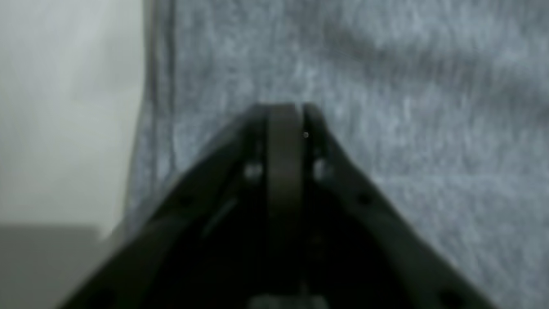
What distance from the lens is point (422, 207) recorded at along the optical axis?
11.9 centimetres

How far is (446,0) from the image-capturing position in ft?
0.42

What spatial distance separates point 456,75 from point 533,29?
0.03m

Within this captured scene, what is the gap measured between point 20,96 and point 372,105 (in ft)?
0.30

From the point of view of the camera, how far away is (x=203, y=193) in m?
0.09

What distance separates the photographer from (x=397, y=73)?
0.12 metres

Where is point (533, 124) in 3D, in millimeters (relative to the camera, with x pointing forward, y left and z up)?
(129, -76, 9)

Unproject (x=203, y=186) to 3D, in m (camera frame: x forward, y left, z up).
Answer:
(0.088, 0.014, -0.006)

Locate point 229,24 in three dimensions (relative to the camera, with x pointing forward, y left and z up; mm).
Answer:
(110, 11, 32)

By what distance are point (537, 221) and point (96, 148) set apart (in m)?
0.12

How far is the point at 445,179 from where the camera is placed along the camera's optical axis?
0.12m

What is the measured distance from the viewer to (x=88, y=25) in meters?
0.11

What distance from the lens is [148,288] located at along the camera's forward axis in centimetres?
6.5

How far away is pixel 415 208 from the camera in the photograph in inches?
4.66

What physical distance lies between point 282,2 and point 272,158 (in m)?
0.04

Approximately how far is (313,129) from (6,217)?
3.20 inches

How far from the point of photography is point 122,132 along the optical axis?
4.52 inches

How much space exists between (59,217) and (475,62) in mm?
122
